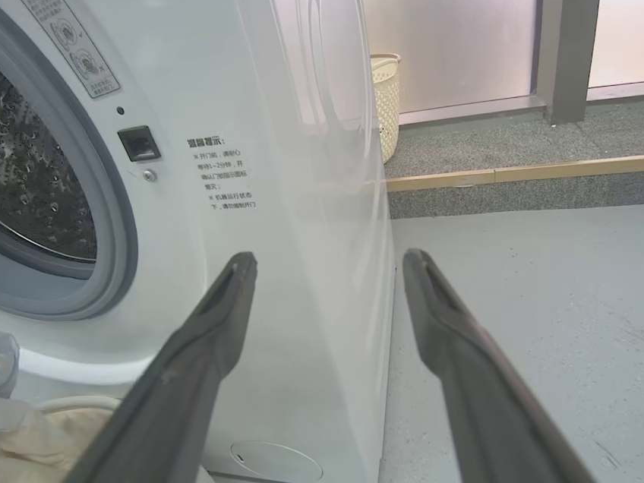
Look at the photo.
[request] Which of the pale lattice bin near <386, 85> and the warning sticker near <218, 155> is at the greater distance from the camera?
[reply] pale lattice bin
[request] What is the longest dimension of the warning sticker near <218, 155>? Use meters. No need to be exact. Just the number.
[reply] 0.05
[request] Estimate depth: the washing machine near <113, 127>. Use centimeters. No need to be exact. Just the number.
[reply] 24
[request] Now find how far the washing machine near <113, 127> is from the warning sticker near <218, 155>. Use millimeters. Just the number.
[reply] 85
